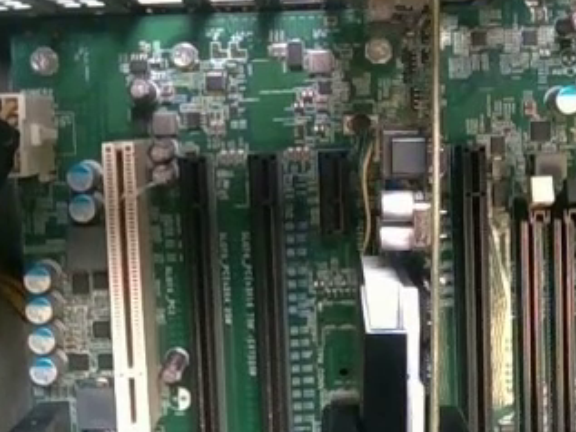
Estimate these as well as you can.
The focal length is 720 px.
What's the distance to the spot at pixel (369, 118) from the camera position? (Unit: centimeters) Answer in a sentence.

The camera is separated from the spot at pixel (369, 118) by 21.6 cm.

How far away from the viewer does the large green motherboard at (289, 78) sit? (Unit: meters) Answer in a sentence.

The distance between the lens and the large green motherboard at (289, 78) is 0.216 m.

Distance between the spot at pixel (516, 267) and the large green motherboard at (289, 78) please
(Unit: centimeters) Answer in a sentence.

Going straight from the spot at pixel (516, 267) to the large green motherboard at (289, 78) covers 9.1 cm.

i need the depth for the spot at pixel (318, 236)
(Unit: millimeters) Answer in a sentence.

In this image, the depth of the spot at pixel (318, 236) is roughly 221 mm.

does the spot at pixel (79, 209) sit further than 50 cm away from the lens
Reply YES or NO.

NO

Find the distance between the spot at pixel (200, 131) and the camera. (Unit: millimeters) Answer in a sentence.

In camera coordinates, the spot at pixel (200, 131) has a depth of 218 mm.

